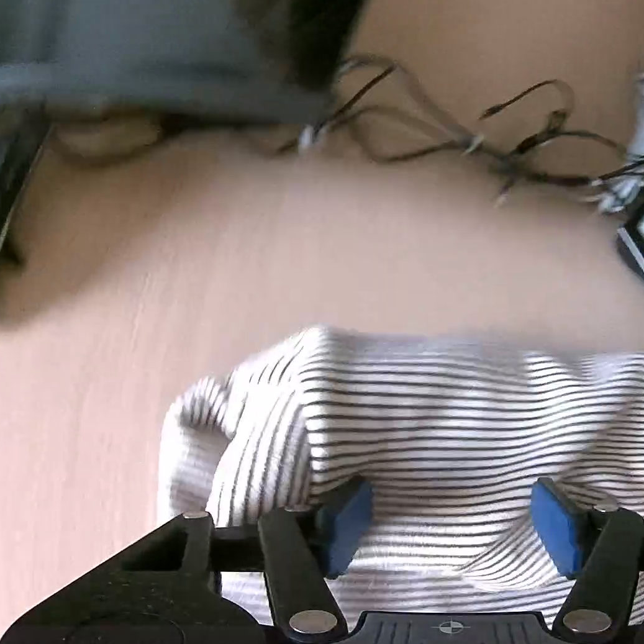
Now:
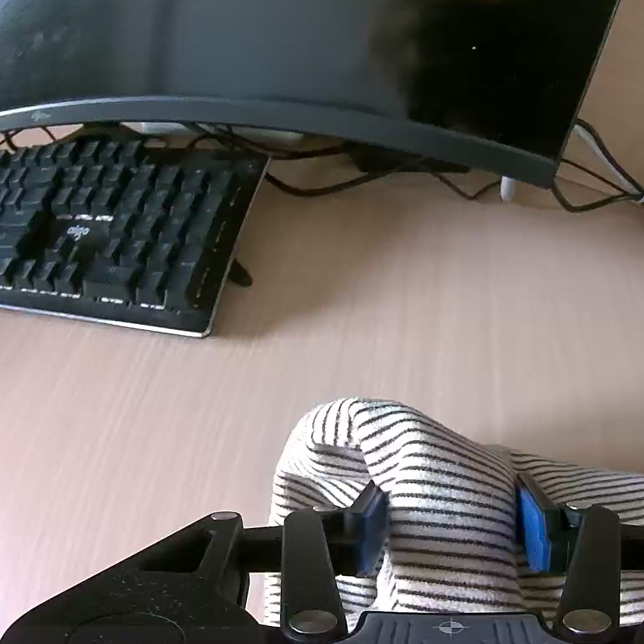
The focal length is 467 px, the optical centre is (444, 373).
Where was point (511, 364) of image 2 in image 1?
[284, 334]
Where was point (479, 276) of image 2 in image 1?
[262, 236]
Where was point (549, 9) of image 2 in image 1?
out of view
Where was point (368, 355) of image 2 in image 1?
[126, 334]
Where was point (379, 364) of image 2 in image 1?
[135, 343]
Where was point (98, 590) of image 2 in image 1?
on the gripper
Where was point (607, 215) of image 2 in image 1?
[427, 166]
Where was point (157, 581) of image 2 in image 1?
on the gripper
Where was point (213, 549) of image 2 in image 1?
on the gripper
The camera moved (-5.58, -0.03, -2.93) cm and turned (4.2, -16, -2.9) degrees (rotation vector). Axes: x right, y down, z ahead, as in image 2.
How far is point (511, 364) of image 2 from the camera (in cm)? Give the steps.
In image 1: (284, 334)
Lens distortion: too large to triangulate
Depth by eye: about 27.9 cm
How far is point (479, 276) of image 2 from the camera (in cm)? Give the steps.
In image 1: (262, 236)
Lens distortion: too large to triangulate
Depth by eye: about 32.6 cm
